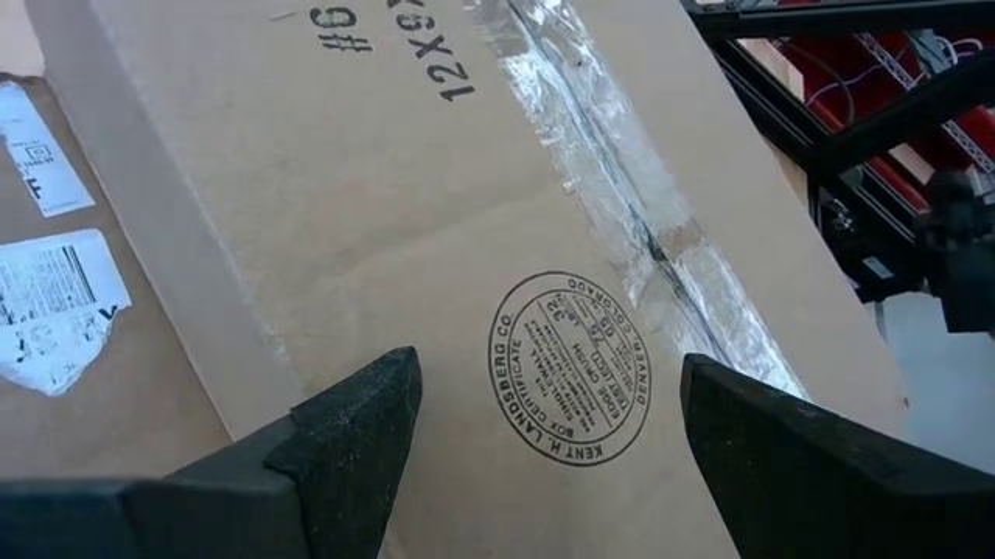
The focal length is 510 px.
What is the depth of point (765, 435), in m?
0.076
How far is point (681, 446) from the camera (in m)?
0.148
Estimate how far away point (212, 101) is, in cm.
11.3
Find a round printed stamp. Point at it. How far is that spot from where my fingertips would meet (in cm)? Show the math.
Where the fingertips would meet: pixel (548, 372), depth ≈ 11.0 cm
Round printed stamp: pixel (568, 370), depth ≈ 13.6 cm
Forward = object depth - fingertip depth = 13.6 - 11.0 = 2.6 cm
Right of the fingertips ≈ 0.8 cm
Down from the fingertips ≈ 0.4 cm
Distance = √(forward² + right² + down²) = √(2.6² + 0.8² + 0.4²) = 2.7 cm
